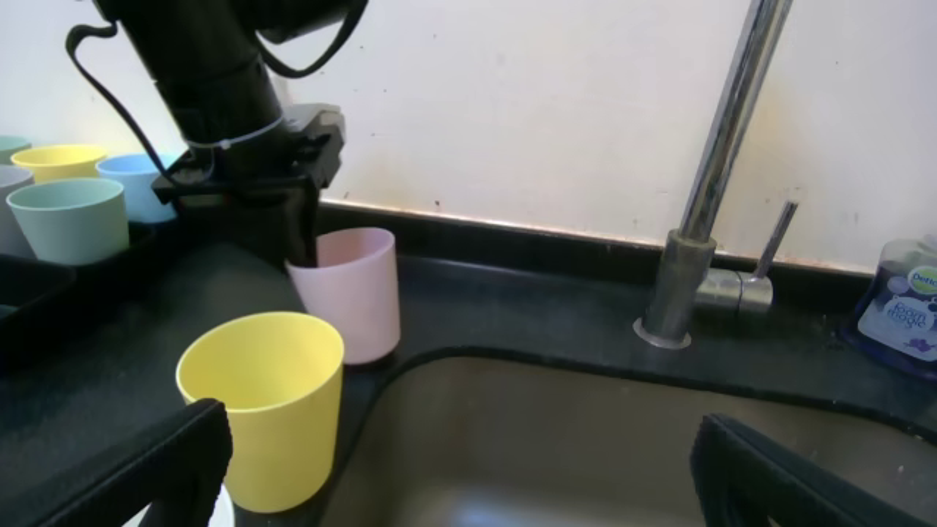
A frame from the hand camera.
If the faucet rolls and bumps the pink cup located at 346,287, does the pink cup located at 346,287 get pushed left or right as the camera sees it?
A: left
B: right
A
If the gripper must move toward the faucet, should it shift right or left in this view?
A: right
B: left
A
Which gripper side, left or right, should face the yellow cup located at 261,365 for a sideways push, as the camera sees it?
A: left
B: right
A
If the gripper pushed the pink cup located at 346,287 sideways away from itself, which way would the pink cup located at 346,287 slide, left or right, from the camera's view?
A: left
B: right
A
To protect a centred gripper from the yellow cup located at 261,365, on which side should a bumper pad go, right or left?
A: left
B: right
A
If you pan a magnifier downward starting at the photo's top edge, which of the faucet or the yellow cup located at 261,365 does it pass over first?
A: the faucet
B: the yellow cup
A
